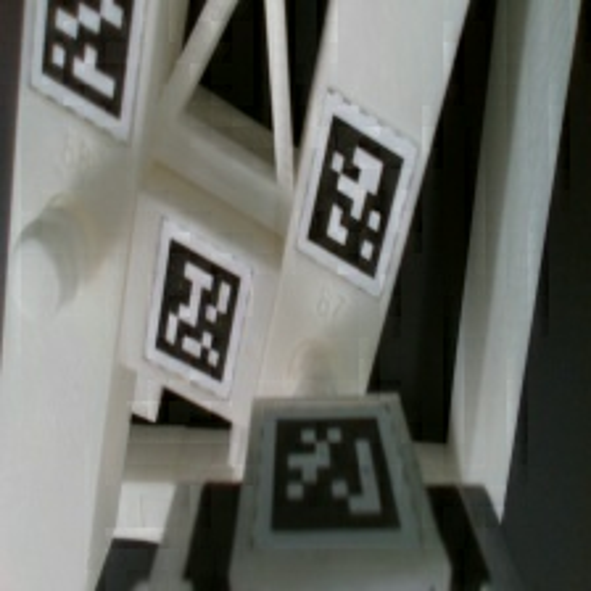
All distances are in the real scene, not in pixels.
(1) how far pixel [307, 275] from pixel [238, 273]
A rough figure will do.
Solution: 0.02 metres
(2) Can you tell how far pixel [220, 267] is from the camera? A rough figure will do.
Solution: 0.12 metres
(3) Which is nearer in depth, pixel [328, 375] or pixel [444, 270]?
Solution: Pixel [328, 375]
(4) Tell me the distance from the camera to pixel [307, 275]. A rough figure will do.
Solution: 0.12 metres
(5) Where along the depth axis is pixel [238, 273], counting from the camera? A rough figure will do.
Solution: 0.12 metres
(6) What distance is pixel [280, 117] from the camera at? A rough figure will do.
Solution: 0.11 metres
(7) How far does pixel [389, 222] sit from pixel [328, 375]? A rough figure will do.
Solution: 0.03 metres
(8) What's the z-distance of pixel [389, 222] from the camera? A rough figure will do.
Solution: 0.11 metres
